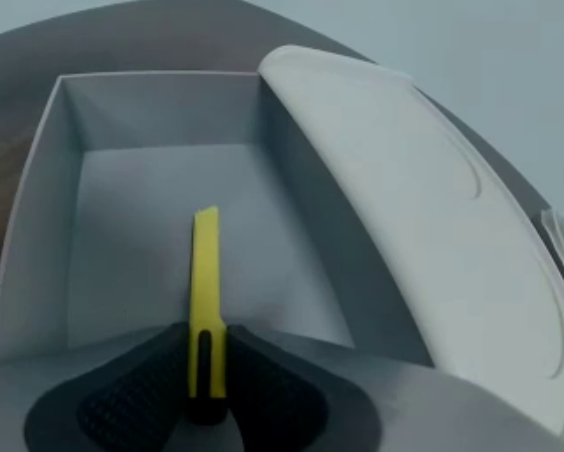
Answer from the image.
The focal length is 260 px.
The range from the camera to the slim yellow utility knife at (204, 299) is 0.116 m.
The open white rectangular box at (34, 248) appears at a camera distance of 0.070 m.
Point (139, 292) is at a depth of 0.114 m.
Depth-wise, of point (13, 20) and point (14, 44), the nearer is point (14, 44).
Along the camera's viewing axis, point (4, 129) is 0.122 m out.
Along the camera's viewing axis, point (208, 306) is 0.115 m out.
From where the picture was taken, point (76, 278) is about 0.105 m away.
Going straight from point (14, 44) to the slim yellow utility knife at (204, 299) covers 0.378 m.
